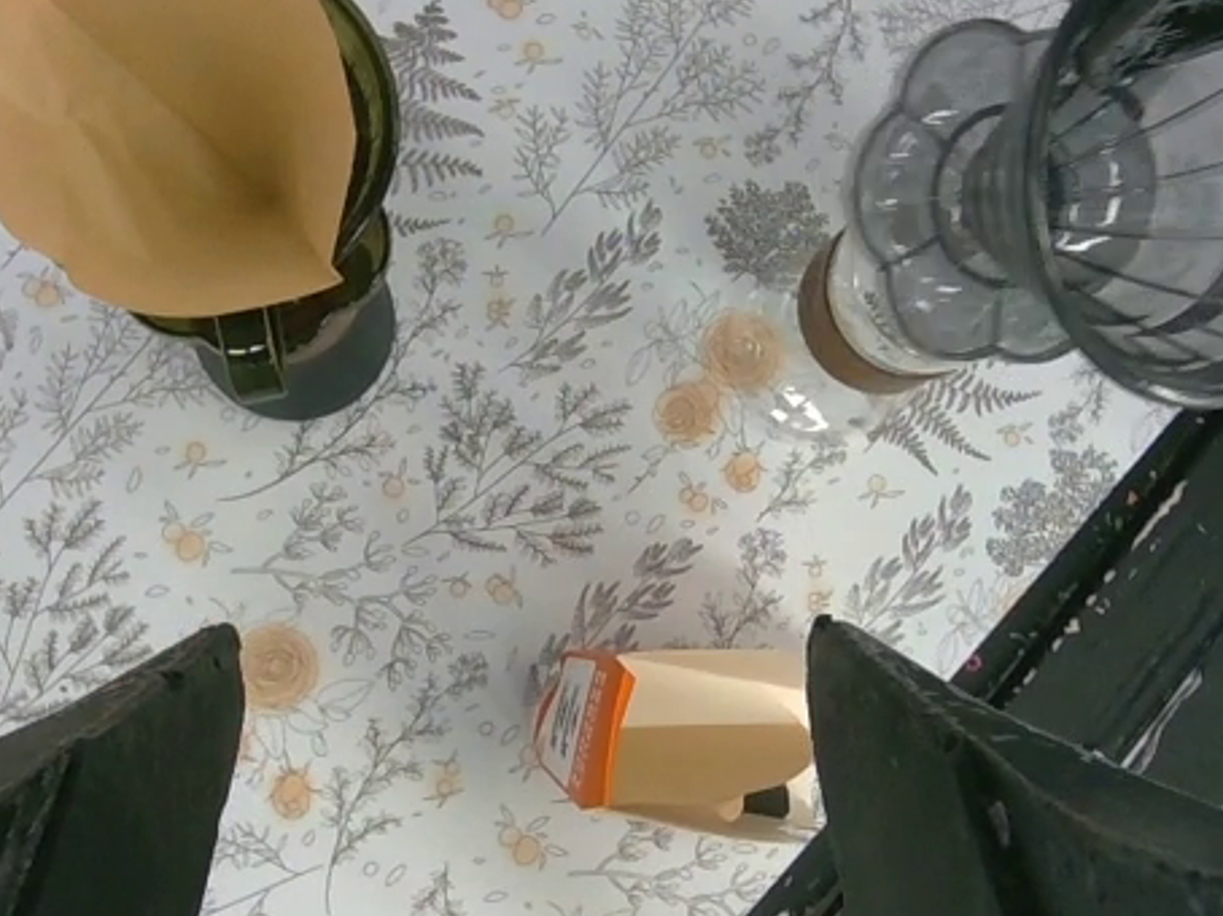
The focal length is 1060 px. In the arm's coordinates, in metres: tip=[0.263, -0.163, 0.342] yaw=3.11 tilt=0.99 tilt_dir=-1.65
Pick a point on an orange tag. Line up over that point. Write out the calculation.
Orange tag: pixel (583, 712)
Spot straight below the gripper: (480, 646)
Offset right in the image ~ 0.035 m
Offset up in the image ~ -0.023 m
Image right, in the arm's axes = (cos(yaw), sin(yaw)) = (cos(3.11), sin(3.11)) = (-1.000, 0.032)
Image up, in the arm's axes = (-sin(yaw), cos(yaw)) = (-0.032, -1.000)
Move = offset right * image right + offset up * image up = 0.035 * (-1.000, 0.032) + (-0.023) * (-0.032, -1.000) = (-0.034, 0.024) m
Goal = tip + move = (0.263, -0.163) + (-0.034, 0.024) = (0.229, -0.139) m
Distance to move = sqrt((-0.034)**2 + 0.024**2) = 0.042 m
Lined up to begin with (within 0.02 m)? 0.042 >= 0.02, so no
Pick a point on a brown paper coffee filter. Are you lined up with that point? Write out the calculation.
Brown paper coffee filter: pixel (122, 57)
Spot straight below the gripper: (480, 646)
Offset right in the image ~ -0.103 m
Offset up in the image ~ 0.162 m
Image right, in the arm's axes = (cos(yaw), sin(yaw)) = (cos(3.11), sin(3.11)) = (-1.000, 0.032)
Image up, in the arm's axes = (-sin(yaw), cos(yaw)) = (-0.032, -1.000)
Move = offset right * image right + offset up * image up = -0.103 * (-1.000, 0.032) + 0.162 * (-0.032, -1.000) = (0.098, -0.165) m
Goal = tip + move = (0.263, -0.163) + (0.098, -0.165) = (0.361, -0.328) m
Distance to move = sqrt(0.098**2 + (-0.165)**2) = 0.192 m
Lined up (within 0.02 m)? 0.192 >= 0.02, so no
